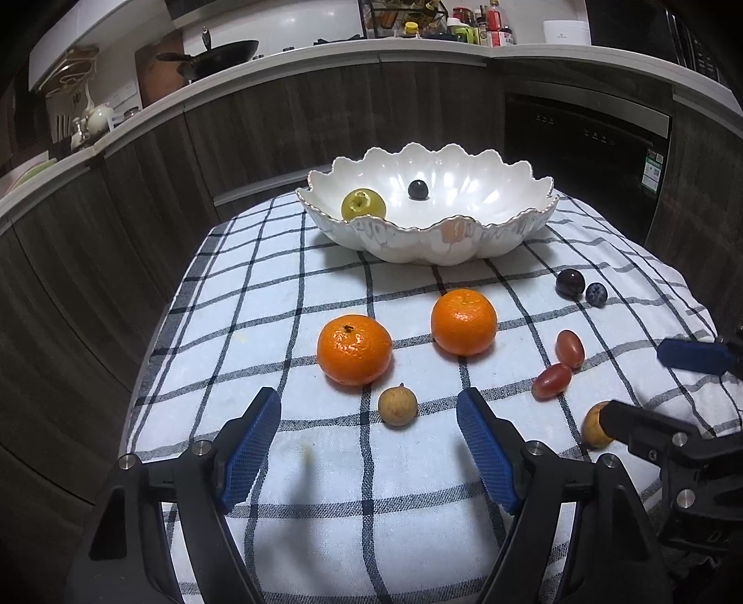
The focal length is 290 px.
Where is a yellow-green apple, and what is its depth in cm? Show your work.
Pixel: (363, 204)
Edges: (341, 205), (384, 202)
Size in the image = √((384 - 341)² + (205 - 202)²) = 43 px
Actual size ≈ 4.5 cm
Distance from the camera = focal length · actual size / size in the image = 290 · 4.5 / 43 = 30.3 cm
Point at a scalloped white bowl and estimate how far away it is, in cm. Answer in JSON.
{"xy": [432, 237], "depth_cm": 19.7}
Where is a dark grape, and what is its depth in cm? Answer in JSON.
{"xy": [418, 190], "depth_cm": 35.2}
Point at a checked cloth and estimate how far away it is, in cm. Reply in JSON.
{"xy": [325, 464], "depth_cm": 14.0}
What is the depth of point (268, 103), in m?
0.611
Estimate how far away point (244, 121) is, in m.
0.628
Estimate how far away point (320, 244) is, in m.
0.314
